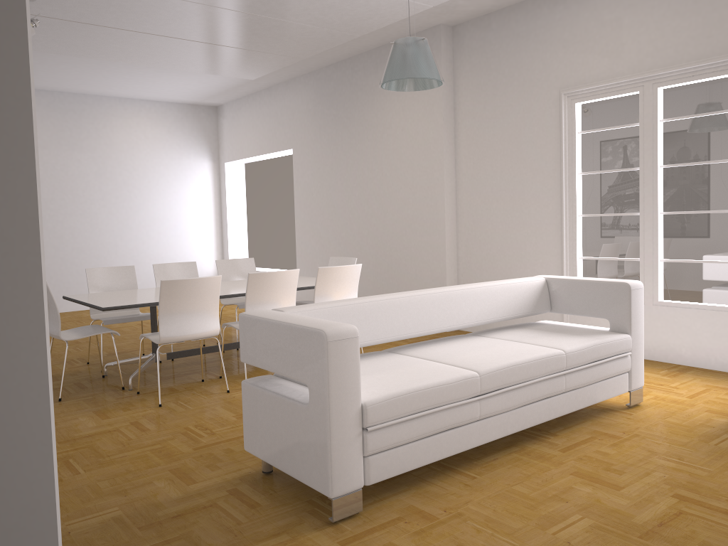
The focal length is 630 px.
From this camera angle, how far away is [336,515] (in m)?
2.71

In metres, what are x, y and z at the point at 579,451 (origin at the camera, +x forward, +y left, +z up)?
(3.47, -1.19, -1.06)

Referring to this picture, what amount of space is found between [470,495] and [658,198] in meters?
3.63

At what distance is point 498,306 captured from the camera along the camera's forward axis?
4.27 m

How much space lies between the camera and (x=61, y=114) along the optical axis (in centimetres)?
998

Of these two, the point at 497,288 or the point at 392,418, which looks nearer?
the point at 392,418

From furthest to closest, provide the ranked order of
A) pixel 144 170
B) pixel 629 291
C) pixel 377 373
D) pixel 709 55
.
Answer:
pixel 144 170
pixel 709 55
pixel 629 291
pixel 377 373

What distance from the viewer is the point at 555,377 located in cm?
365

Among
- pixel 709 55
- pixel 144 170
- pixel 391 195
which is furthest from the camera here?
pixel 144 170

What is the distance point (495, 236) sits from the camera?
22.6 ft

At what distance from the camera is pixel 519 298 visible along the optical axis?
4.41 metres

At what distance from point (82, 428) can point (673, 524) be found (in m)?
3.49

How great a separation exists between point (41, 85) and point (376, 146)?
211 inches

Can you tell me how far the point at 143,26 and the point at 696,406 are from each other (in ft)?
19.5

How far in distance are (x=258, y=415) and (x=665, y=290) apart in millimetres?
3975

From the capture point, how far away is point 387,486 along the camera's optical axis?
10.1 ft

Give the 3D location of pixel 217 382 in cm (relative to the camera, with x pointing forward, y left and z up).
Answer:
(524, 122, -102)

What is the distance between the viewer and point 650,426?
12.6ft

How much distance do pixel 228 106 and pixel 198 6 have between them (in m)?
5.55

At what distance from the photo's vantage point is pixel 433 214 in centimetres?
737

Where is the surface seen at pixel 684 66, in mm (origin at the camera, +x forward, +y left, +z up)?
(5183, -2633, 1590)

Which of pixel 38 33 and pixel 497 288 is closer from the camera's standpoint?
pixel 497 288
